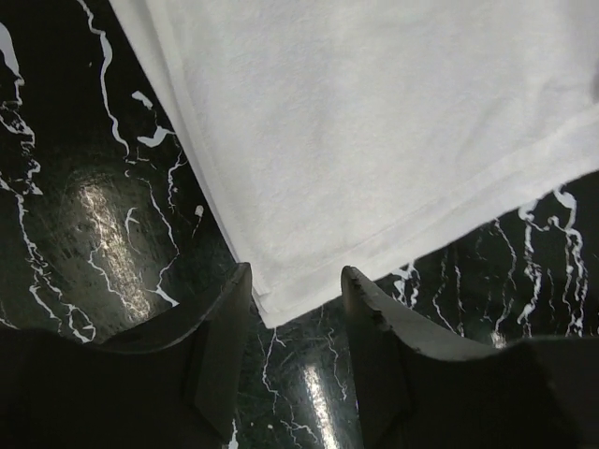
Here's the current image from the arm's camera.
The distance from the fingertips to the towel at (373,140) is 0.13 metres.
